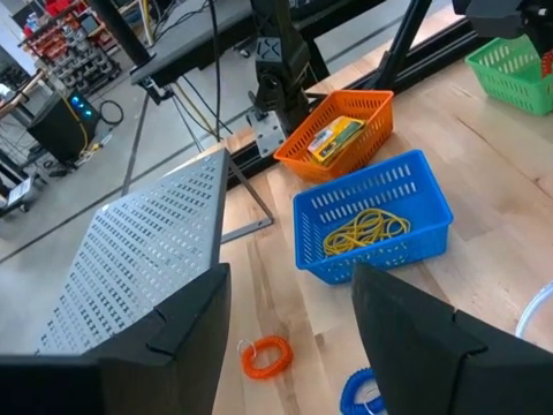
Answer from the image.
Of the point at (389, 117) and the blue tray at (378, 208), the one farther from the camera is the point at (389, 117).
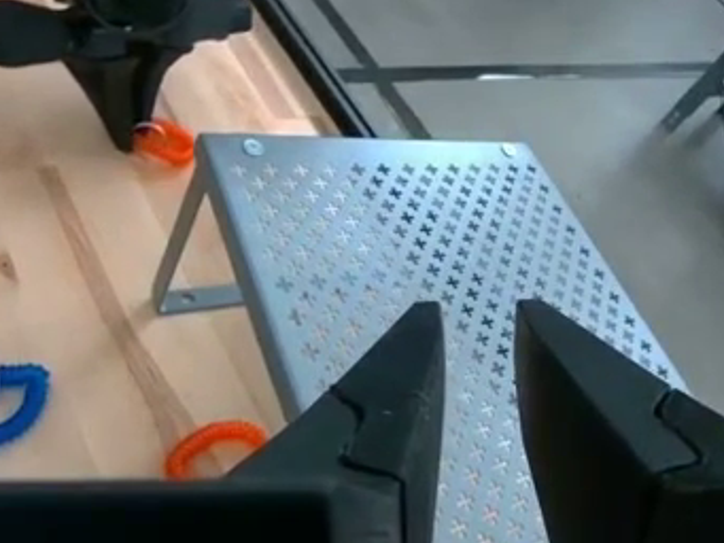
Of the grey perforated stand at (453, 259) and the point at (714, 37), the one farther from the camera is the point at (714, 37).
